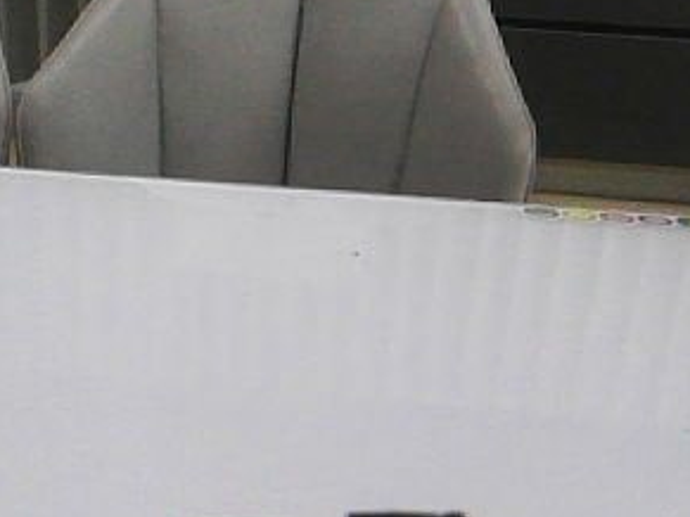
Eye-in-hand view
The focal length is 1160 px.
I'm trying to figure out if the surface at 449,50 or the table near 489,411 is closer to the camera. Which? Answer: the table near 489,411
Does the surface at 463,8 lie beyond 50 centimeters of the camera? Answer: yes
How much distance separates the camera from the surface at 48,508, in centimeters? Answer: Roughly 46.7 centimeters.
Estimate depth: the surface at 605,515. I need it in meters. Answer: 0.499 meters, roughly.
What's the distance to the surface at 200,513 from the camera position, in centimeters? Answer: Looks like 47.2 centimeters.
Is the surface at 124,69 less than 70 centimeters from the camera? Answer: no
